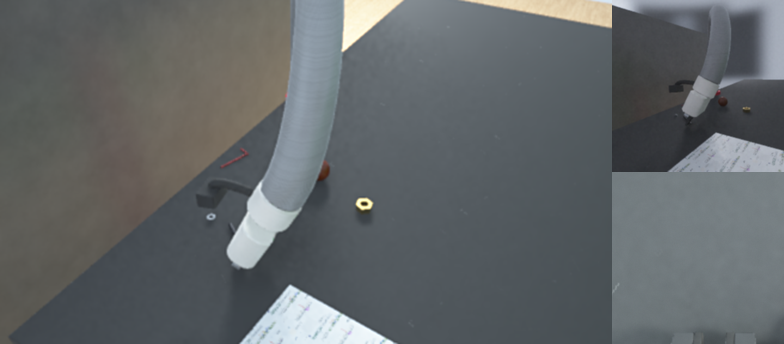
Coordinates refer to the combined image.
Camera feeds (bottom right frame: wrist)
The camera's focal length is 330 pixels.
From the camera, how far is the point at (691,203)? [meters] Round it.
0.11 meters
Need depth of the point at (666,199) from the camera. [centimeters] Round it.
11 centimeters
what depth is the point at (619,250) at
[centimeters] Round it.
11 centimeters
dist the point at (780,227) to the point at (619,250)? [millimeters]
53 millimeters
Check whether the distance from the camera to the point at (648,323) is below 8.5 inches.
Yep
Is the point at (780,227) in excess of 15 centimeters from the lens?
Nope
